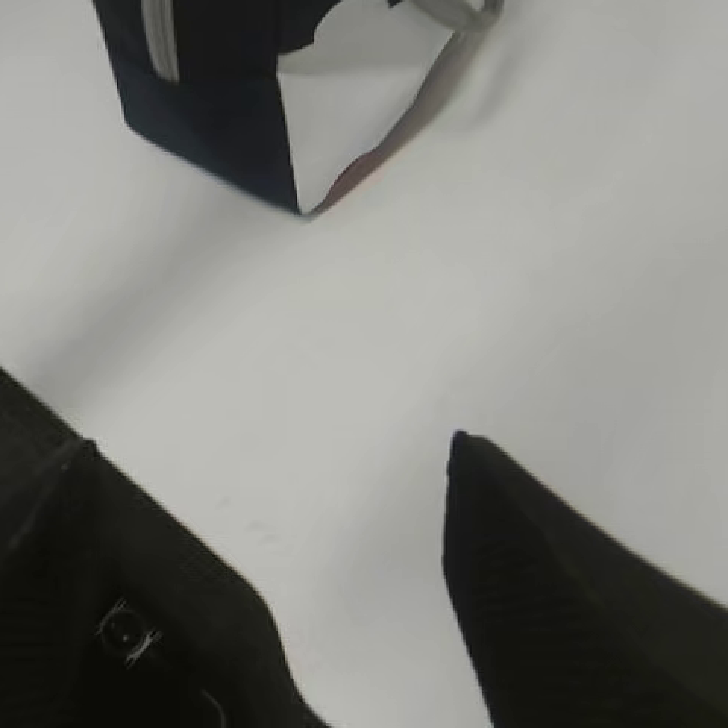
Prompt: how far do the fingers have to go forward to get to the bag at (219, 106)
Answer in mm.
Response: 325 millimetres

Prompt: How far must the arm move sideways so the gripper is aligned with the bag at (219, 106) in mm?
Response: 24 millimetres left

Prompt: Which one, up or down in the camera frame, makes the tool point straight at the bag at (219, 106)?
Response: up

